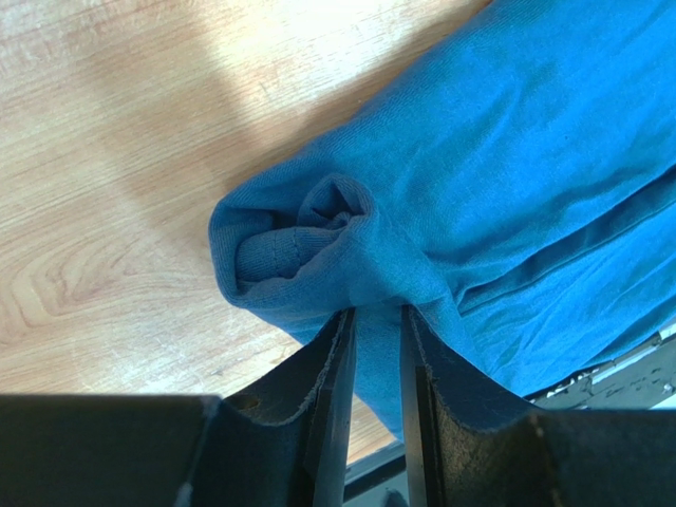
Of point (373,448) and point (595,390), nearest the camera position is point (373,448).
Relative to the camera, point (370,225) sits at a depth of 12 cm.
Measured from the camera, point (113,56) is 10 cm away.
